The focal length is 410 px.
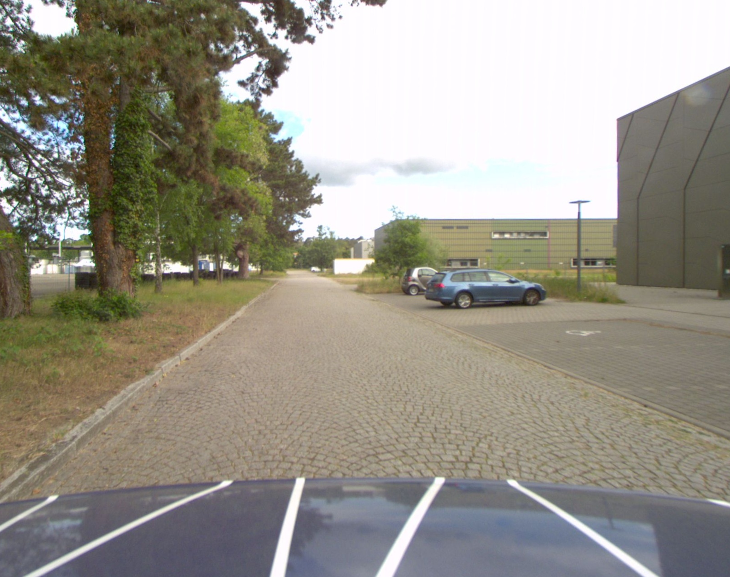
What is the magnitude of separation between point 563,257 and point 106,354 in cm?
8914

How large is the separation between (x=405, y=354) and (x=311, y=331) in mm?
3207

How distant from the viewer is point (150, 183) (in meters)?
9.33

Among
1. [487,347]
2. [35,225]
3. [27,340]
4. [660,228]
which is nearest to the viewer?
[27,340]

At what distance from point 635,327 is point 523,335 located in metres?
3.32

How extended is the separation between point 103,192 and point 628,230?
1087 inches

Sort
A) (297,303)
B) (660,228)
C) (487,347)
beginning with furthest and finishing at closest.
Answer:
(660,228)
(297,303)
(487,347)

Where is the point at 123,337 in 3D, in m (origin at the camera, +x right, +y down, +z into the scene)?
(-4.80, 0.97, 7.55)

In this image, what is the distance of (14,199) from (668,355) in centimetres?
1766

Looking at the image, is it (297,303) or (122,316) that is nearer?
(122,316)

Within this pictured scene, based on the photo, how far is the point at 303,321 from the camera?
1237cm

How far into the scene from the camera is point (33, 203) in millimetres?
12105

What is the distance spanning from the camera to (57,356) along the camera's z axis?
5.75m

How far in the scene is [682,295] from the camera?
21.0 metres

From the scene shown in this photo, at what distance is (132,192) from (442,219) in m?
75.3

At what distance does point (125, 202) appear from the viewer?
346 inches

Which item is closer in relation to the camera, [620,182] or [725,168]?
[725,168]

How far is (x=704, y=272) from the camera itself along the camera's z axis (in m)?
22.1

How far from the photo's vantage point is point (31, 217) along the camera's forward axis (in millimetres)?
12289

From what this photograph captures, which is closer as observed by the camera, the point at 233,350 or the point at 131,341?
the point at 131,341

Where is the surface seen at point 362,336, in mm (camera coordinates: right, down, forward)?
(-130, 1143, 10121)

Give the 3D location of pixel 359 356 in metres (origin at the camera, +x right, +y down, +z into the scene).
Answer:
(-0.16, 1.28, 7.94)

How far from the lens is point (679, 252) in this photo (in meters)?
23.2
